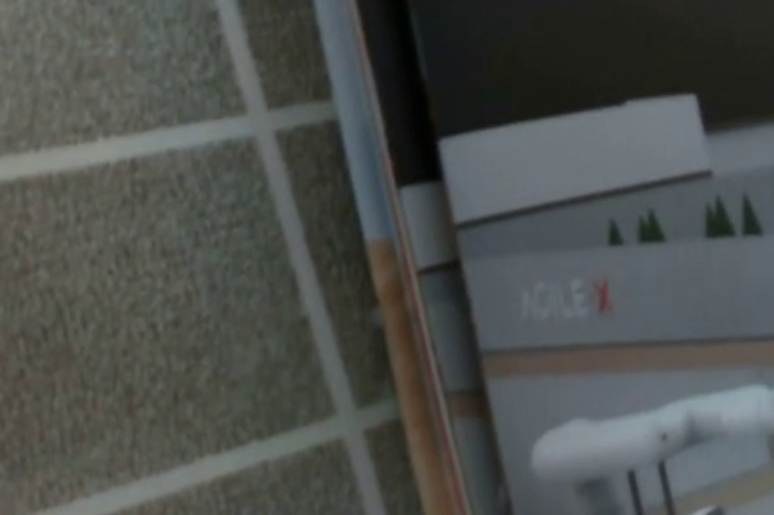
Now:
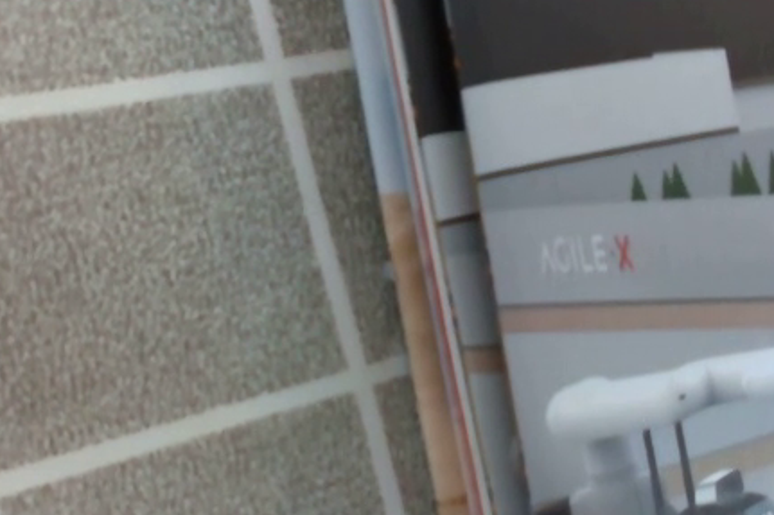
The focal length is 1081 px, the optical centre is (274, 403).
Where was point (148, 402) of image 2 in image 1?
[137, 454]
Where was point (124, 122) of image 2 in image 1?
[109, 180]
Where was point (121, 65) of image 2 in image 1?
[105, 124]
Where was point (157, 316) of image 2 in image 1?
[144, 369]
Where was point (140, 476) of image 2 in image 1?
out of view
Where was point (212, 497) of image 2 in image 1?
out of view
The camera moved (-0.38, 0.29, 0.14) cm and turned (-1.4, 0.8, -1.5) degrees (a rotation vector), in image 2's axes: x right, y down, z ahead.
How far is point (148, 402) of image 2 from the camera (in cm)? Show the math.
Match in image 1: (137, 454)
Lens distortion: small
Without the rotation = (137, 454) rotated by (1.4, -0.8, 1.5) degrees = (121, 424)
Disparity in x = 121 − 148 = -27 px
Pixels from centre = 121 − 274 = -153 px
Depth = (focal length × move right − pixels from centre × move ahead) ÷ disparity = (1081 × (-0.38) − (-153) × 0.14) ÷ (-27) = (-410.78 − (-21.42)) ÷ (-27) = -389.36 ÷ (-27) = 14.4 cm
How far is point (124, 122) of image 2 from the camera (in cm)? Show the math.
Match in image 1: (109, 180)
Lens distortion: small
Without the rotation = (109, 180) rotated by (1.4, -0.8, 1.5) degrees = (99, 147)
Disparity in x = 99 − 124 = -25 px
Pixels from centre = 99 − 274 = -175 px
Depth = (focal length × move right − pixels from centre × move ahead) ÷ disparity = (1081 × (-0.38) − (-175) × 0.14) ÷ (-25) = (-410.78 − (-24.5)) ÷ (-25) = -386.28 ÷ (-25) = 15.5 cm
